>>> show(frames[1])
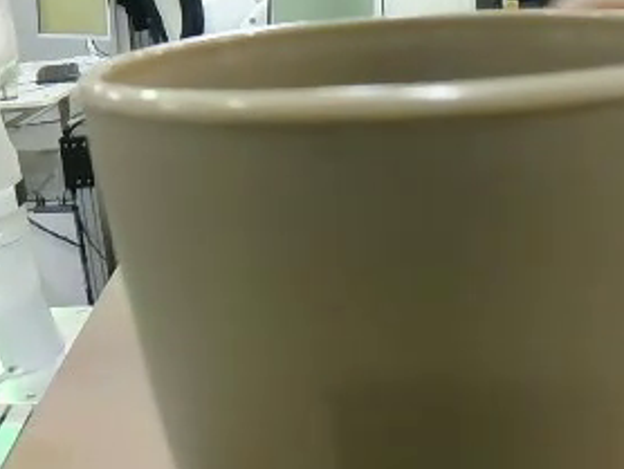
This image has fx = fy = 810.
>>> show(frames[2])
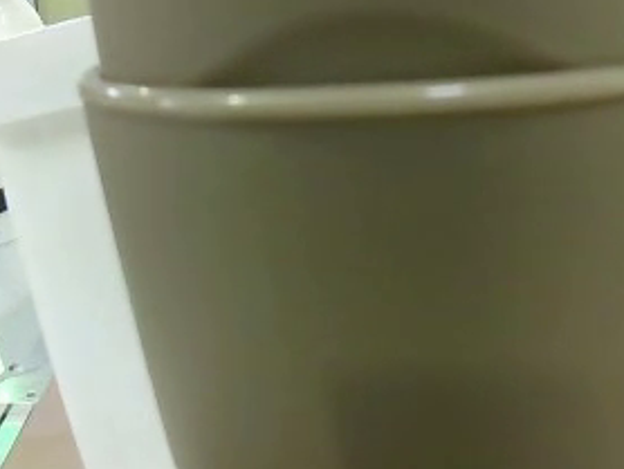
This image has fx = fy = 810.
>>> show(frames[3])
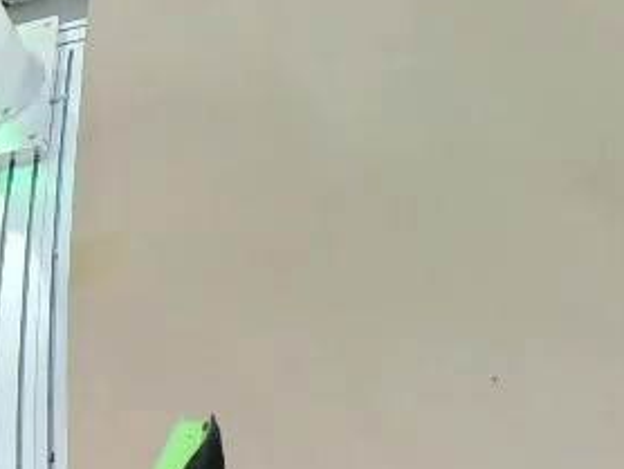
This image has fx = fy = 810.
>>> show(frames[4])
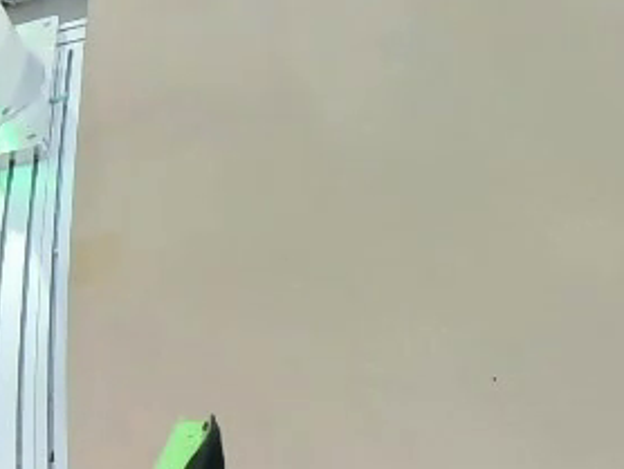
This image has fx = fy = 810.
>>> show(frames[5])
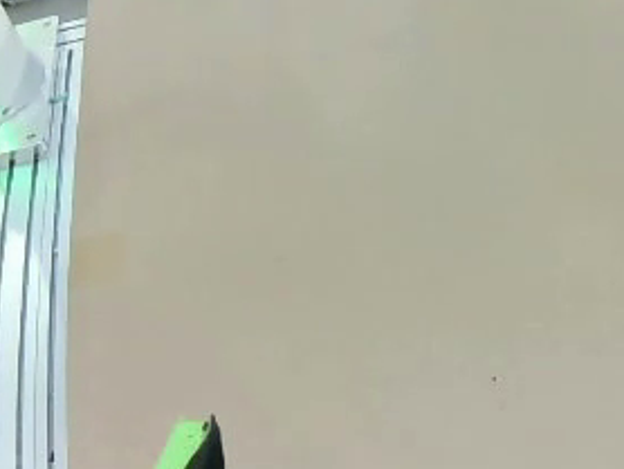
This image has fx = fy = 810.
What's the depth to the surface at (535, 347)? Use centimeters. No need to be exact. 49 cm.
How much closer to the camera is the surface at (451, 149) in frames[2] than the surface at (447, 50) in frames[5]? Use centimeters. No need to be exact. 61 cm.
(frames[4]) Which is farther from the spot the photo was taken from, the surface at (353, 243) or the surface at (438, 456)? The surface at (353, 243).
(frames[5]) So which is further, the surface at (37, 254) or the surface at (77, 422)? The surface at (37, 254).
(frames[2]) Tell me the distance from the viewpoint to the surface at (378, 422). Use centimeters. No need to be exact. 8 cm.
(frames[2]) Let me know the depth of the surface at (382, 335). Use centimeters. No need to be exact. 7 cm.
